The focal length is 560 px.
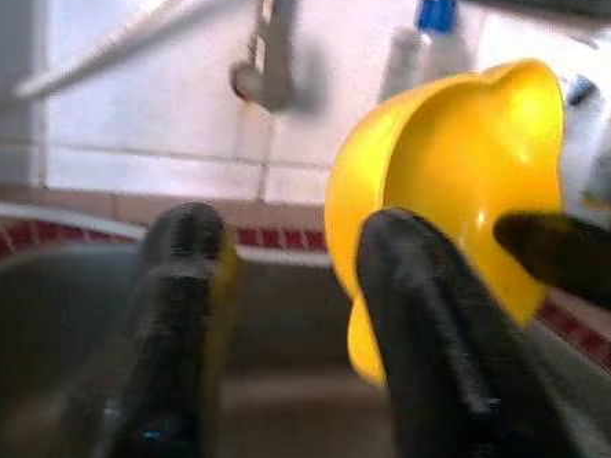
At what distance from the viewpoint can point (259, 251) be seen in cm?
43.8

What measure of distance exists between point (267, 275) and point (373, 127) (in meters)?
0.26

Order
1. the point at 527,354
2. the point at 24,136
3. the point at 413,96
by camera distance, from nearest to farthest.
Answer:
1. the point at 527,354
2. the point at 413,96
3. the point at 24,136

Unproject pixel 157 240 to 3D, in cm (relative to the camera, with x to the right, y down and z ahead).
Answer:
(-2.3, 0.2, 8.5)

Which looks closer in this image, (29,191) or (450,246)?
(450,246)

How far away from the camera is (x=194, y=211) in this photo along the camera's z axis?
9.4 centimetres

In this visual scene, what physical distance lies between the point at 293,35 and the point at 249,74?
58 millimetres

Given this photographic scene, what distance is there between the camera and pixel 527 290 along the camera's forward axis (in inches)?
10.47

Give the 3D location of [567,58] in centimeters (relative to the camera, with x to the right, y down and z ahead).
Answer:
(24.1, -15.8, 52.6)

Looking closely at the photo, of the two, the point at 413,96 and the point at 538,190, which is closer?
the point at 413,96

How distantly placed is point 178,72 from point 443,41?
0.22 metres

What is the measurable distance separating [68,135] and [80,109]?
0.96 inches

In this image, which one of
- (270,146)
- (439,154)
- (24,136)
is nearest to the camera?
(439,154)

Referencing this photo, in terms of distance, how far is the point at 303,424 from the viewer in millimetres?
488

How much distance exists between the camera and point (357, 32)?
0.50 m

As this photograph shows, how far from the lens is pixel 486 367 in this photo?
0.06 m

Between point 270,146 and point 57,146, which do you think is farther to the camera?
point 270,146

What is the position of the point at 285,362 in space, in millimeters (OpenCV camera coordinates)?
(-19, 119, 495)

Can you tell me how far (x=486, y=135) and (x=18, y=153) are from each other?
360mm

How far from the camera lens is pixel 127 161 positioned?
468 millimetres

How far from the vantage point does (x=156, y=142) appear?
18.54 inches

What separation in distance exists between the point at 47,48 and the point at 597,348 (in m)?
0.46

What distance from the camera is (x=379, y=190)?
0.19 m
